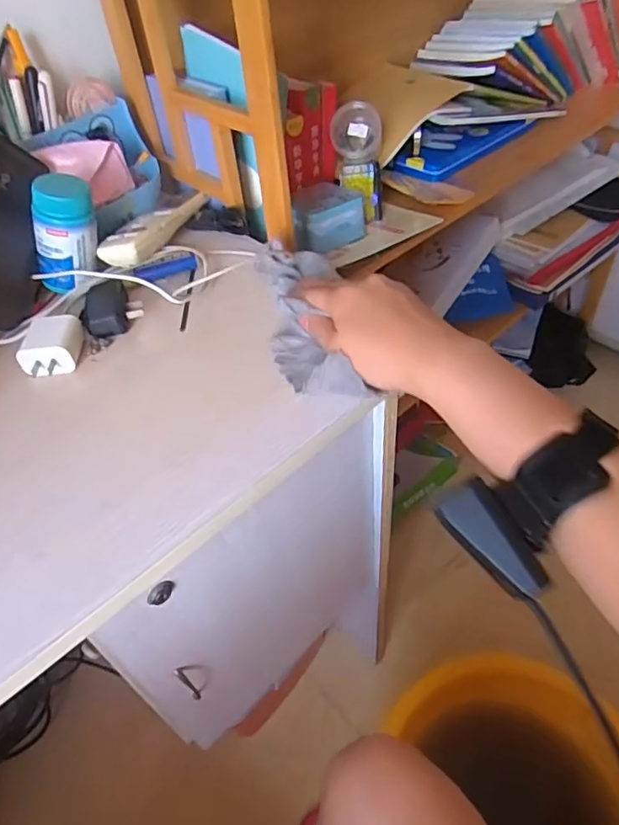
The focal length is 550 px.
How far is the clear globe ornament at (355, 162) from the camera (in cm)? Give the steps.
Edges: (367, 102), (366, 222)
True span ≈ 14.0 cm
Span in the image = √((367 − 366)² + (222 − 102)²) = 120 px
Distance = focal length × true span ÷ span in the image = 550 × 14.0 ÷ 120 = 64.2 cm
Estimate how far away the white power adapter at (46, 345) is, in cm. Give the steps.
Edges: (17, 350), (82, 350)
True span ≈ 5.3 cm
Span in the image = 82 − 17 = 65 px
Distance = focal length × true span ÷ span in the image = 550 × 5.3 ÷ 65 = 44.8 cm
